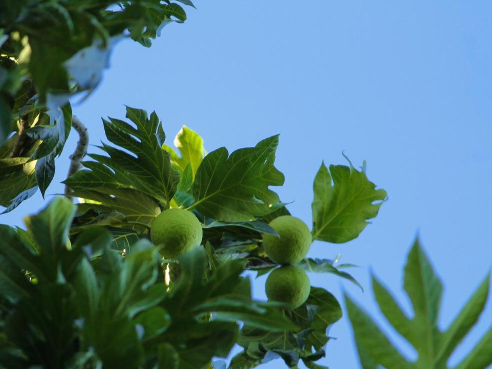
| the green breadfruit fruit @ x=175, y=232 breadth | 0.14 m |
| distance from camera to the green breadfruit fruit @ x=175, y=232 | 3.07 m |
